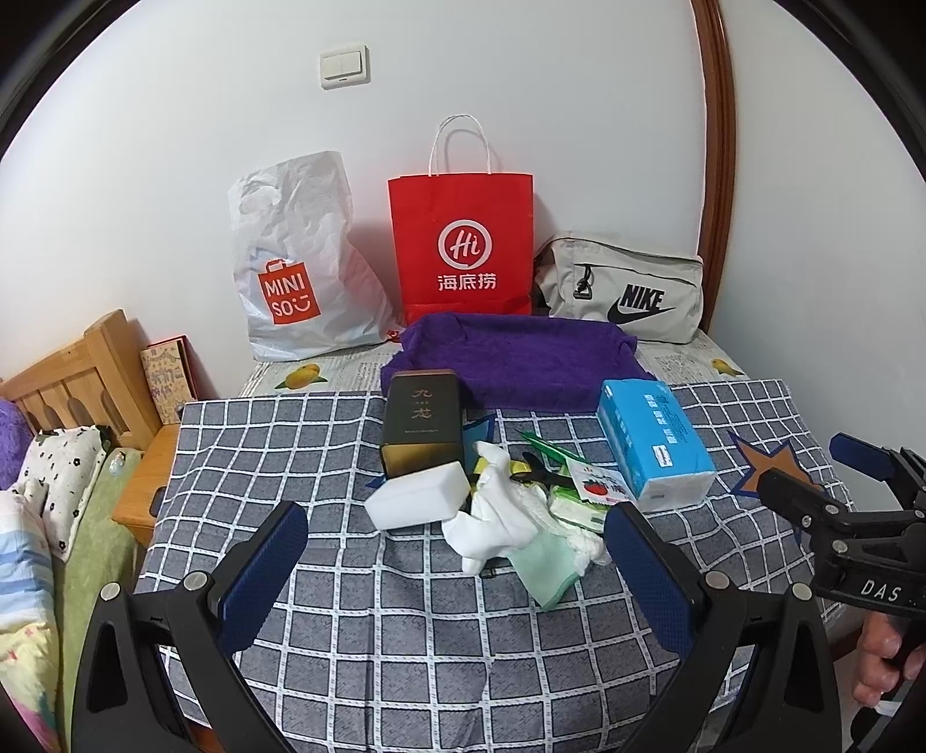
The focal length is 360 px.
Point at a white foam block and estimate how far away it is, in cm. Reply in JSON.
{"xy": [429, 495], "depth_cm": 27.7}
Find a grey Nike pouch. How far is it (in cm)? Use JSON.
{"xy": [586, 276], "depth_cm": 56.5}
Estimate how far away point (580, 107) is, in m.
0.485
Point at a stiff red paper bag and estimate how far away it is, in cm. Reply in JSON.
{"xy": [461, 228], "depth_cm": 51.6}
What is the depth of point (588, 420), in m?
0.427
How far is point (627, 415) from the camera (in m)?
0.349
